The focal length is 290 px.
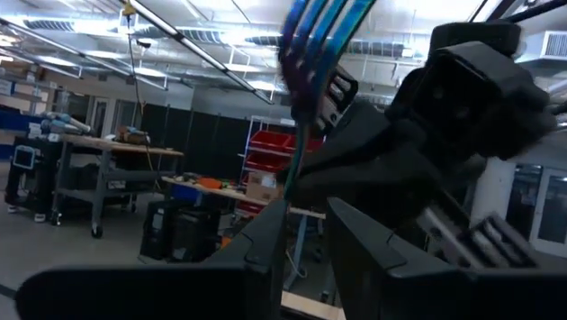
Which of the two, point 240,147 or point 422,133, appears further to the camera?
point 240,147

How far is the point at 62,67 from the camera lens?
482.2 cm

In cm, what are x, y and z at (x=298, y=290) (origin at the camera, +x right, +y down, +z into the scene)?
(13.5, 119.1, 264.1)

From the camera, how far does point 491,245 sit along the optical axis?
155mm

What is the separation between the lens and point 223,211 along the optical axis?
3.502 metres

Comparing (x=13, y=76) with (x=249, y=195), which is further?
(x=13, y=76)

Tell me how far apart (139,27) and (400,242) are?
4758mm

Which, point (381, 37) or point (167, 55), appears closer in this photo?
point (381, 37)

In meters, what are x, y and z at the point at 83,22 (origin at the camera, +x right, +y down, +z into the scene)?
(-2.830, -1.933, 4.107)

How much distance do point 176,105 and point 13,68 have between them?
2.495 m

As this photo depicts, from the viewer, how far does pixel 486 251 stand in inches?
6.11

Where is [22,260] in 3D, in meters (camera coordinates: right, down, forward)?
(-2.094, 0.808, 2.319)

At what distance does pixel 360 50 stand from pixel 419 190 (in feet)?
12.688

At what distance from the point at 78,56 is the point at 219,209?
382.6 centimetres

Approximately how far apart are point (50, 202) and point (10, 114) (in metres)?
2.187

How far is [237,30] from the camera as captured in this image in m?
3.829

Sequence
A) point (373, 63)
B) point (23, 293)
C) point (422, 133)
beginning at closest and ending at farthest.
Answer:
point (23, 293) → point (422, 133) → point (373, 63)

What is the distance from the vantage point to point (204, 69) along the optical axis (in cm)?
489.2

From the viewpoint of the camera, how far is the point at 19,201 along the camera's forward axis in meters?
3.369

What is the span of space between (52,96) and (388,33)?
5266 mm

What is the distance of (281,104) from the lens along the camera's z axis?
4.914 m

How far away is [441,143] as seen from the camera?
0.605ft

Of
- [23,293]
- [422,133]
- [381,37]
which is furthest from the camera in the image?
[381,37]
